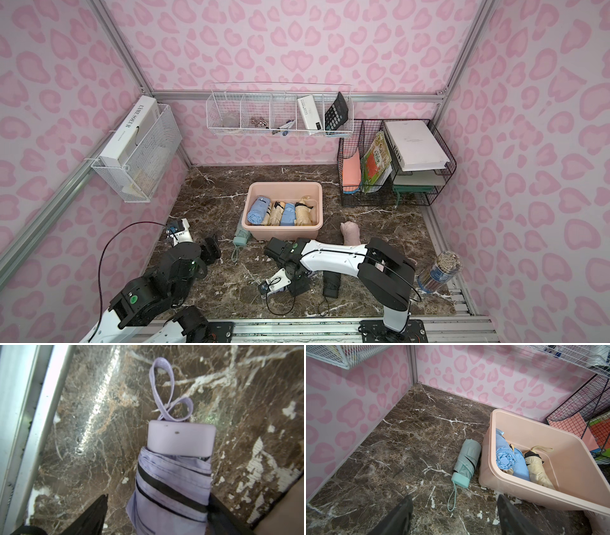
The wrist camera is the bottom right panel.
<question>What is the Euclidean distance from the gripper fingertips to the mint umbrella at [466, 458]? Use millimeters. Just the number.</question>
<answer>253</answer>
